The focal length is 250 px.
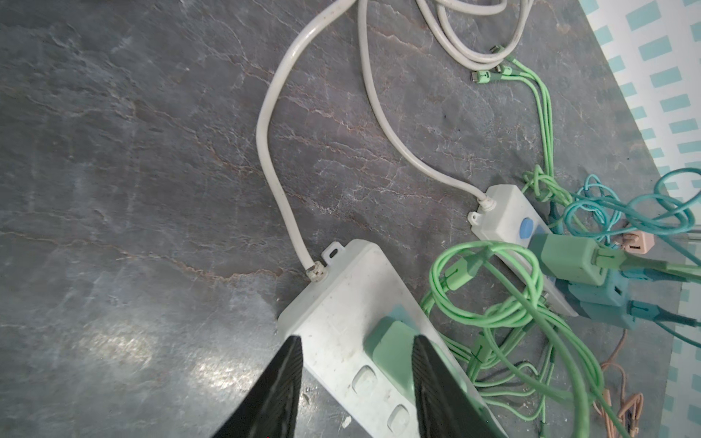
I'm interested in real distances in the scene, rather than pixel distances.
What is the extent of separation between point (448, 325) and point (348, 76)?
8.71 inches

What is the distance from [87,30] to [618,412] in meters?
0.749

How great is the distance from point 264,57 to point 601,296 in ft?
1.116

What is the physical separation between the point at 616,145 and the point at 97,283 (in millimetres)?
641

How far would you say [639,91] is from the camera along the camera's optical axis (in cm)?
44.1

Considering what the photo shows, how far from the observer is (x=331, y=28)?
0.585 ft

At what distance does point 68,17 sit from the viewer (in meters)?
0.118

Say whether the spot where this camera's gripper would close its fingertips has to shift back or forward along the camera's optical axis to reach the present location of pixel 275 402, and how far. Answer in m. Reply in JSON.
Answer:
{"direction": "back", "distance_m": 0.024}

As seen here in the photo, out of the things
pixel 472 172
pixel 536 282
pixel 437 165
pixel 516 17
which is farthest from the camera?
pixel 516 17

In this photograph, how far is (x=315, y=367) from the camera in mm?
141

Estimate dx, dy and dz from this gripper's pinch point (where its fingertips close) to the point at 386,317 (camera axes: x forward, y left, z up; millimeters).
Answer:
(65, -21, -13)

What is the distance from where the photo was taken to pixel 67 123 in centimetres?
11.8

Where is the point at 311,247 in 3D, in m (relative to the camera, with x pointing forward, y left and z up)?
(0.172, 0.030, -0.024)

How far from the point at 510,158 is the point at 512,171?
0.014 metres

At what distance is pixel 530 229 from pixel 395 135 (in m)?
0.160

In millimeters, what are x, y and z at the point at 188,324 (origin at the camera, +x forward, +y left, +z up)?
(140, 95, -60)

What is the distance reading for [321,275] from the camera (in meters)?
0.154

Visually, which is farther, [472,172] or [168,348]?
[472,172]

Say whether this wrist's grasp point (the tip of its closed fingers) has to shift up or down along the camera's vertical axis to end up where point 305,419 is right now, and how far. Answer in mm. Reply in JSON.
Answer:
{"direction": "down", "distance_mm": 84}

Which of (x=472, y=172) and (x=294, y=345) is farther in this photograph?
(x=472, y=172)

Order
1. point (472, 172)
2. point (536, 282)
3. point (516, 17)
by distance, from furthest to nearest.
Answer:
1. point (516, 17)
2. point (472, 172)
3. point (536, 282)

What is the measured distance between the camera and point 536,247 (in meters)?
0.234

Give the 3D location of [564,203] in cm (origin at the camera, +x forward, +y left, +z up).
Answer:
(25.2, -21.6, 0.7)

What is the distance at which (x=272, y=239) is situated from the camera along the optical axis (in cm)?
16.0

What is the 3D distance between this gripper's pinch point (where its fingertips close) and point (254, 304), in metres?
0.088

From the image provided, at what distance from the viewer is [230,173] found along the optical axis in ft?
0.489
